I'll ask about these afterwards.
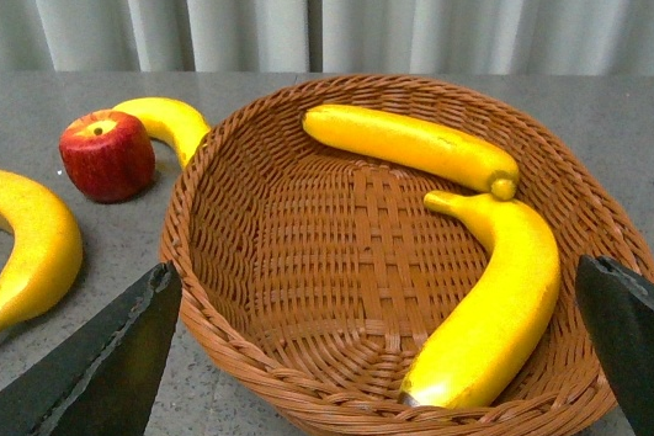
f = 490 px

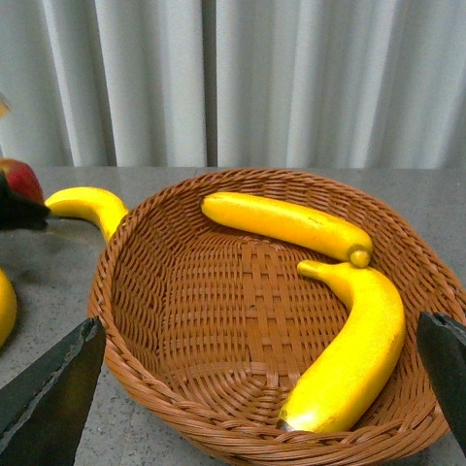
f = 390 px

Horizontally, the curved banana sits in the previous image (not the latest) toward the right.
